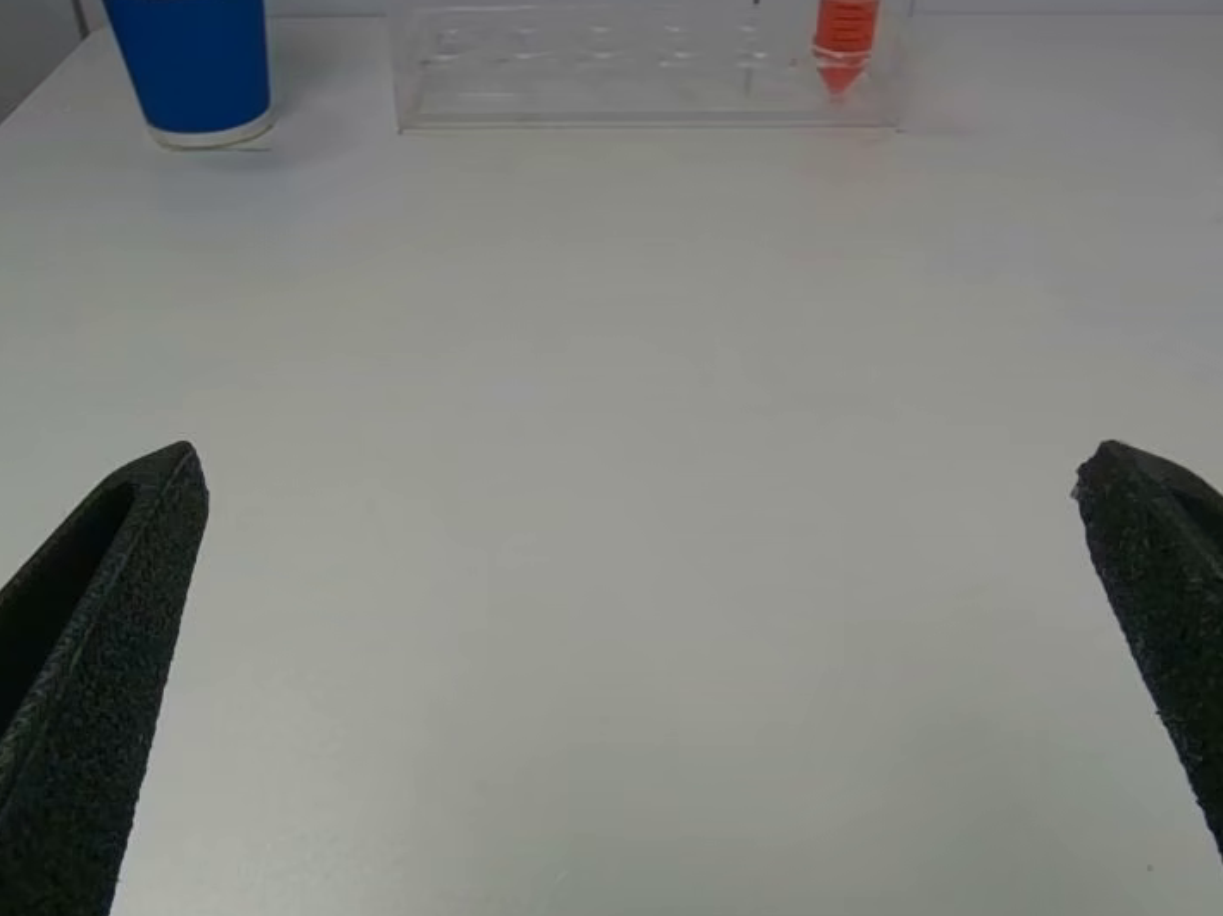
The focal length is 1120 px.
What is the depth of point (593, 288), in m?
0.415
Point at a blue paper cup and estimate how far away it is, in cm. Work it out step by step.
Location: (185, 14)
Edges: (109, 25), (266, 15)
Span in the image = sqrt((266 - 109)^2 + (25 - 15)^2) = 157 px
Actual span ≈ 6.7 cm
Distance from the camera = focal length * actual span / span in the image = 1120 * 6.7 / 157 = 47.8 cm
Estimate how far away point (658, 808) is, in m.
0.244
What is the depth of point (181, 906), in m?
0.228
